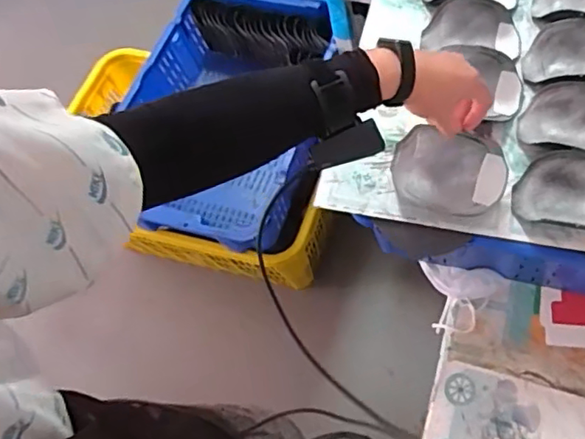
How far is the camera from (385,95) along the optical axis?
1.835 ft

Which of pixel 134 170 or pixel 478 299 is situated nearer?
pixel 134 170

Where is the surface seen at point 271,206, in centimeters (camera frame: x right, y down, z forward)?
(-3.8, -3.0, 127.8)

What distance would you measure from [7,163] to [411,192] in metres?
0.464

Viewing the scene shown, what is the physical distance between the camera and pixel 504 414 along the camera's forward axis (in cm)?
74.6

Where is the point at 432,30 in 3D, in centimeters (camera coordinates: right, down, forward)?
(20.8, -28.0, 81.2)

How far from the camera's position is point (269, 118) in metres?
0.532

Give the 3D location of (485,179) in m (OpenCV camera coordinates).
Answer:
(0.236, -0.048, 0.672)

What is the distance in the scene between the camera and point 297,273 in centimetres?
152.6

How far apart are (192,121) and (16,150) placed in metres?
0.191

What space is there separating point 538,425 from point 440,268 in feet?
0.802

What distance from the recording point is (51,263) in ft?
1.280

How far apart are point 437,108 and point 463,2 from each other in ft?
1.009

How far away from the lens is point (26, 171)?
35.7 cm

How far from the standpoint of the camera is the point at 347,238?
1.847 m

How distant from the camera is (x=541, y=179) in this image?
673mm

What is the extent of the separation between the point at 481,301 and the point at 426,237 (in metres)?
0.175

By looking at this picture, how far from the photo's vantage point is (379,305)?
1.684 meters

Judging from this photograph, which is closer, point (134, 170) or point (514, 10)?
point (134, 170)

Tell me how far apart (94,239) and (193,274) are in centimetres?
142.2
